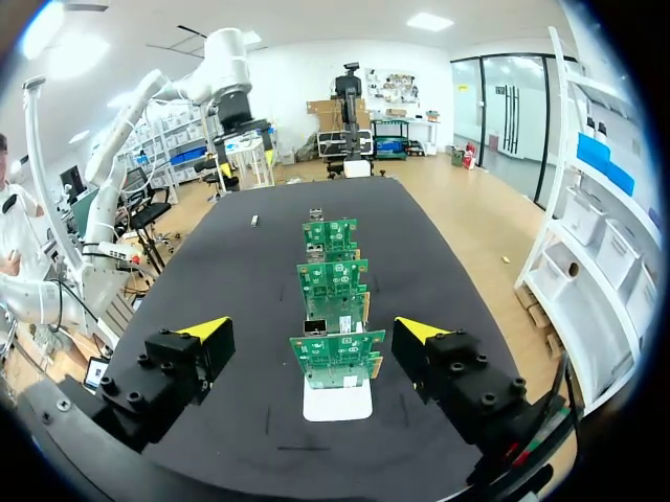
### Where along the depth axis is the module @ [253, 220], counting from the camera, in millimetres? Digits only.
594

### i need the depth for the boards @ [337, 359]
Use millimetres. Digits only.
158

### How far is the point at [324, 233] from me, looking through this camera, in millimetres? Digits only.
268

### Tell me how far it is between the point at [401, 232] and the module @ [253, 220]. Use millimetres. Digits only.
389

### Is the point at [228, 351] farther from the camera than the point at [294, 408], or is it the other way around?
point at [294, 408]

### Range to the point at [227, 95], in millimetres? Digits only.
368

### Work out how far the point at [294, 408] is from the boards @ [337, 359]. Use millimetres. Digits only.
124

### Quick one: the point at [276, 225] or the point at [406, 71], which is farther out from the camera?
point at [406, 71]

